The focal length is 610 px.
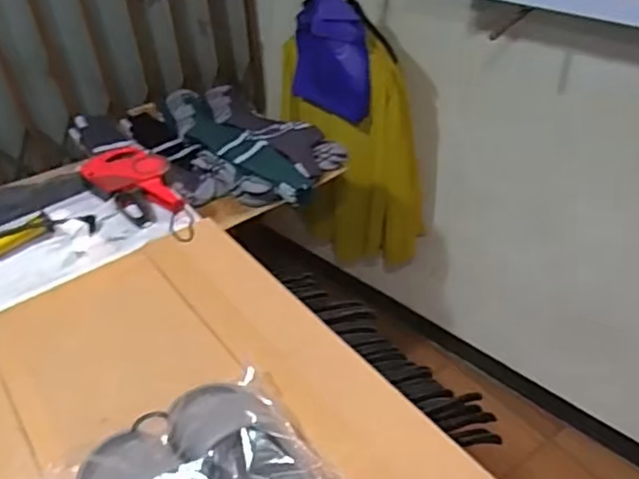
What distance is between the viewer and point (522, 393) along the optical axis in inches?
70.58

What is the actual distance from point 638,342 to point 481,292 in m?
0.450

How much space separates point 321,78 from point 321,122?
179mm

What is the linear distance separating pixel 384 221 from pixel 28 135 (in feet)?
4.100

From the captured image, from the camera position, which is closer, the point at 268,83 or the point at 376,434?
the point at 376,434

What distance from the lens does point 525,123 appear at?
63.45 inches

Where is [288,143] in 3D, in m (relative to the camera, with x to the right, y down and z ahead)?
(-0.068, -0.214, 1.368)

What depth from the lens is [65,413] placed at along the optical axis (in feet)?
2.437

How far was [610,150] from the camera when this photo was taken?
1507 millimetres

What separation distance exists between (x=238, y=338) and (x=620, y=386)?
125.7 centimetres

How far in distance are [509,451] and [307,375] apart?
4.278ft

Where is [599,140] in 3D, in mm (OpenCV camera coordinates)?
(699, -246, 1510)

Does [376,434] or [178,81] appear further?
[178,81]

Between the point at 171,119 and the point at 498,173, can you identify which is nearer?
the point at 171,119

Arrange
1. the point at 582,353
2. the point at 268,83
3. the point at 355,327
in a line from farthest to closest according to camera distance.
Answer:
the point at 268,83, the point at 582,353, the point at 355,327

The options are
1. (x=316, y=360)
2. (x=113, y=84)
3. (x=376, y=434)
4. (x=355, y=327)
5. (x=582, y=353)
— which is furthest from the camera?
(x=113, y=84)

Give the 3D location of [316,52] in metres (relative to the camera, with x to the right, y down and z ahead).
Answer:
(-0.007, -0.492, 1.628)

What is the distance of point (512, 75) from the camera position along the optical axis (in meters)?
1.591

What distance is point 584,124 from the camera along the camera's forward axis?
59.68 inches

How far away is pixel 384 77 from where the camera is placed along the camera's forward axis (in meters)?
1.610

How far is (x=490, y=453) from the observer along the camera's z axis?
1793 millimetres

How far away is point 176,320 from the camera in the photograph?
843mm

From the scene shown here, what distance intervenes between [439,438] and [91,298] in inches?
21.80
